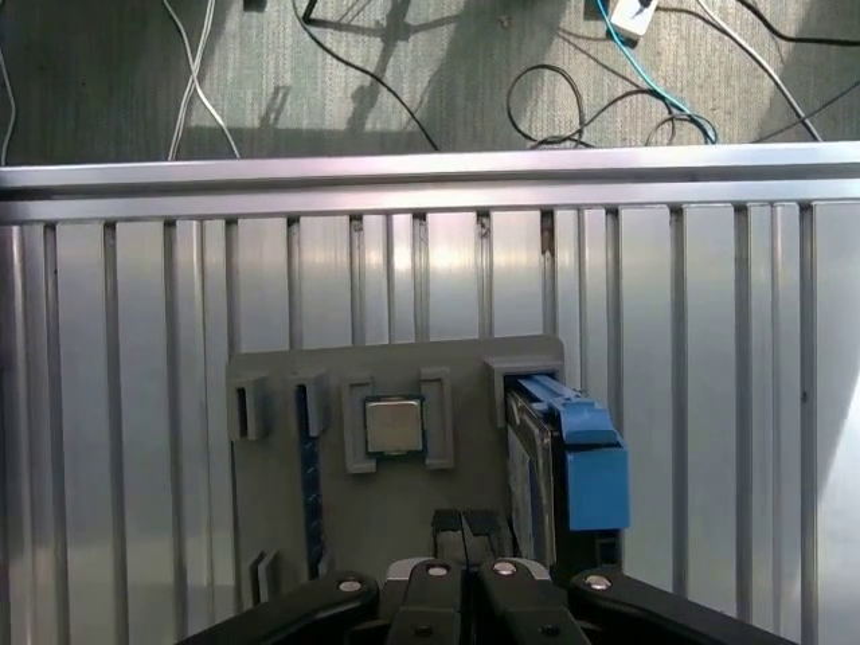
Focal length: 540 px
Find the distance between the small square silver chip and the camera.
32cm
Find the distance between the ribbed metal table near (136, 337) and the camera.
34cm
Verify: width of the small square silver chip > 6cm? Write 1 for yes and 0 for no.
0
